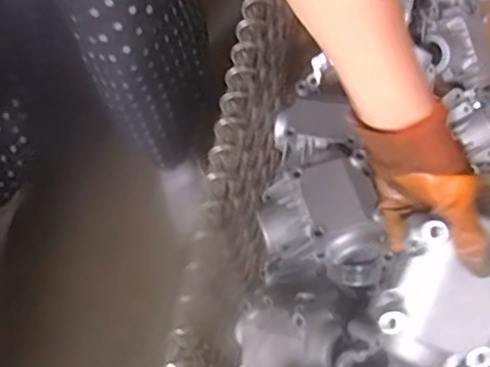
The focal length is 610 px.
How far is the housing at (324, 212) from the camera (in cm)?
72.9
